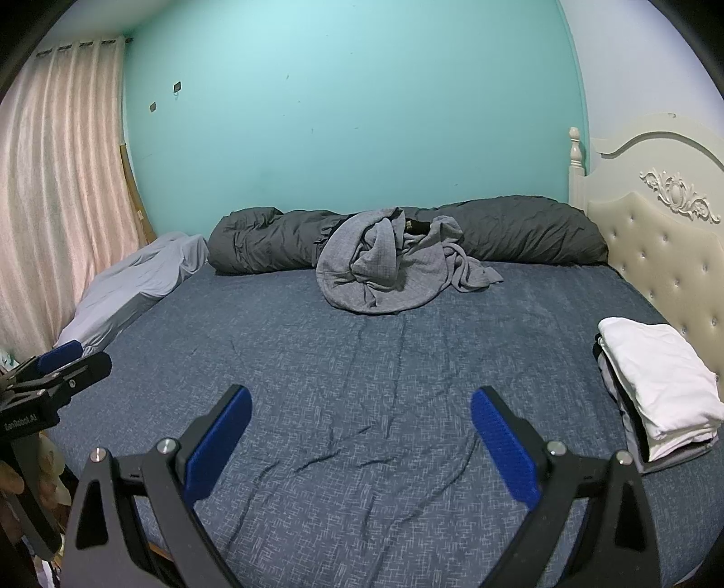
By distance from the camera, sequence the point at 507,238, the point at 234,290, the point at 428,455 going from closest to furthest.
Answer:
the point at 428,455
the point at 507,238
the point at 234,290

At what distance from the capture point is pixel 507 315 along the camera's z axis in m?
0.720

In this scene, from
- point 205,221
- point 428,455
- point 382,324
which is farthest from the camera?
point 205,221

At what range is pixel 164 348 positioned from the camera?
76.1cm

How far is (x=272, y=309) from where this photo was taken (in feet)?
2.971

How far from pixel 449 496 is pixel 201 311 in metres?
1.012

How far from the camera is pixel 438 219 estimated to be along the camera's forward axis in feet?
3.167

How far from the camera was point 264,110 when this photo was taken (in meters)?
1.139

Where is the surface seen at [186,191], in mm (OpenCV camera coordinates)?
(-1163, -790, 1456)

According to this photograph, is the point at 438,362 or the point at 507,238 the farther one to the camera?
the point at 507,238

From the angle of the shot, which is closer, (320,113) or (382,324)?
(382,324)

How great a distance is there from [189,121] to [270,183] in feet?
2.534

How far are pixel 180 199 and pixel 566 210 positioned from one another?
221.1cm

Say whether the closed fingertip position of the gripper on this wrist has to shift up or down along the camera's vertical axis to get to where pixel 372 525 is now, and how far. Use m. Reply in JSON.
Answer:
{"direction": "down", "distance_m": 0.288}

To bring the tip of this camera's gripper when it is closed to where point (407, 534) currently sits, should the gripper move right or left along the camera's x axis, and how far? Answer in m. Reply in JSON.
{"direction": "right", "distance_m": 0.066}

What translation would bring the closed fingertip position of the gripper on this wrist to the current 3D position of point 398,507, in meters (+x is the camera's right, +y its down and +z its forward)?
(0.057, 0.270, 0.220)

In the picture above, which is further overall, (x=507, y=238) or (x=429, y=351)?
(x=507, y=238)

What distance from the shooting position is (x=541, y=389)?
484 millimetres

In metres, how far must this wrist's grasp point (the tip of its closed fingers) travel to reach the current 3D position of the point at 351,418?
0.429

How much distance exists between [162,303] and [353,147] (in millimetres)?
1178

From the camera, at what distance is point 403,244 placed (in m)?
0.906

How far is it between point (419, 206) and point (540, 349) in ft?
3.130

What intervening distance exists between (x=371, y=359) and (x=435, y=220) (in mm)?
578

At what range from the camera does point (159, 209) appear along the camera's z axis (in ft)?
5.129

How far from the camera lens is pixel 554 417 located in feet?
1.373

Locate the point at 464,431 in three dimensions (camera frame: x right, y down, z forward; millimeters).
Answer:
(190, 223, 451)

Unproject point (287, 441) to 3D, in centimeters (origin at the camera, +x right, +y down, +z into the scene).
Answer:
(-14.3, 25.6, 48.4)
